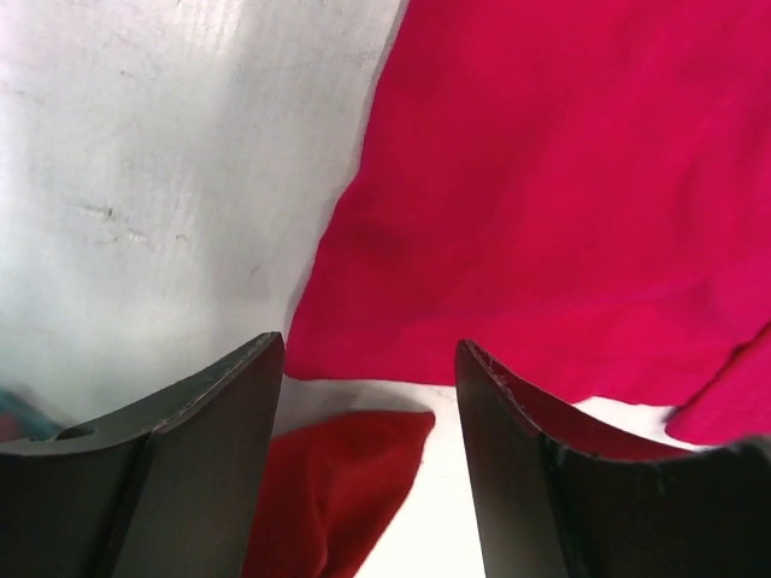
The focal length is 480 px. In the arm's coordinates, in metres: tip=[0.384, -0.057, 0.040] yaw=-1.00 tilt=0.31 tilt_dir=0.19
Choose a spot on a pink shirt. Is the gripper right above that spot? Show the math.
Pink shirt: pixel (566, 181)
Where the gripper would land: (361, 303)
Gap right in the image ≈ 0.066 m
Gap up in the image ≈ 0.044 m
Image right, in the arm's axes = (cos(yaw), sin(yaw)) = (cos(-1.00), sin(-1.00)) = (0.540, -0.841)
Image up, in the arm's axes = (-sin(yaw), cos(yaw)) = (0.841, 0.540)
Move = gap right · image right + gap up · image up = 0.066 · (0.540, -0.841) + 0.044 · (0.841, 0.540) = (0.073, -0.032) m
New position = tip + move = (0.384, -0.057) + (0.073, -0.032) = (0.457, -0.089) m
Distance to move = √(0.073² + (-0.032)²) = 0.080 m
Lined up (within 0.02 m)? 0.080 ≥ 0.02, so no
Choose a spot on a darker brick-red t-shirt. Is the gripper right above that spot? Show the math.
Darker brick-red t-shirt: pixel (339, 483)
Where the gripper would land: (361, 303)
Gap right in the image ≈ -0.012 m
Gap up in the image ≈ -0.054 m
Image right, in the arm's axes = (cos(yaw), sin(yaw)) = (cos(-1.00), sin(-1.00)) = (0.540, -0.841)
Image up, in the arm's axes = (-sin(yaw), cos(yaw)) = (0.841, 0.540)
Move = gap right · image right + gap up · image up = -0.012 · (0.540, -0.841) + (-0.054) · (0.841, 0.540) = (-0.052, -0.019) m
New position = tip + move = (0.384, -0.057) + (-0.052, -0.019) = (0.332, -0.076) m
Distance to move = √((-0.052)² + (-0.019)²) = 0.055 m
Lined up (within 0.02 m)? 0.055 ≥ 0.02, so no
